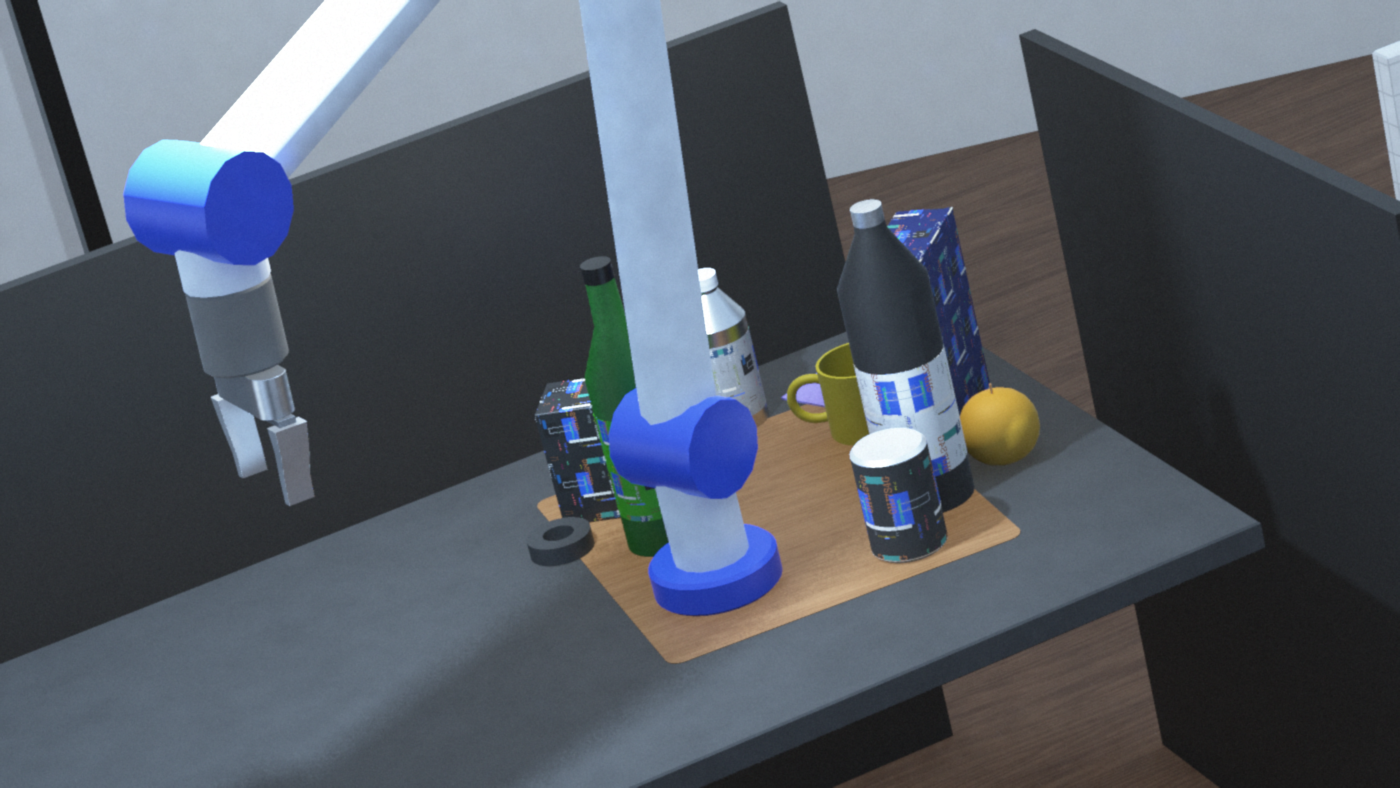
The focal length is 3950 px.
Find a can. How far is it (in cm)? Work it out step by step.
Location: (898, 495)
Edges: (884, 430), (913, 561)
Span in pixels = √((913 - 884)² + (561 - 430)²) = 134 px
Physical span ≈ 12.6 cm
Distance = focal length · physical span / span in pixels = 3950 · 12.6 / 134 = 371.4 cm
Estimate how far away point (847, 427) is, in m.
3.985
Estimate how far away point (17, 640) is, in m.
4.212
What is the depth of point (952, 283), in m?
3.932
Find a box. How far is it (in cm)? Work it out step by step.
Location: (575, 452)
Edges: (555, 382), (591, 521)
Span in pixels = √((591 - 555)² + (521 - 382)²) = 144 px
Physical span ≈ 14.3 cm
Distance = focal length · physical span / span in pixels = 3950 · 14.3 / 144 = 392.3 cm
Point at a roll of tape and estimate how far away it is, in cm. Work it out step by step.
Location: (560, 541)
Edges: (529, 550), (591, 532)
Span in pixels = √((591 - 529)² + (550 - 532)²) = 65 px
Physical span ≈ 6.3 cm
Distance = focal length · physical span / span in pixels = 3950 · 6.3 / 65 = 382.8 cm
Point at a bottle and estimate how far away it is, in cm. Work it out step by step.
Location: (901, 348)
Edges: (854, 367), (943, 347)
Span in pixels = √((943 - 854)² + (367 - 347)²) = 91 px
Physical span ≈ 8.6 cm
Distance = focal length · physical span / span in pixels = 3950 · 8.6 / 91 = 373.3 cm
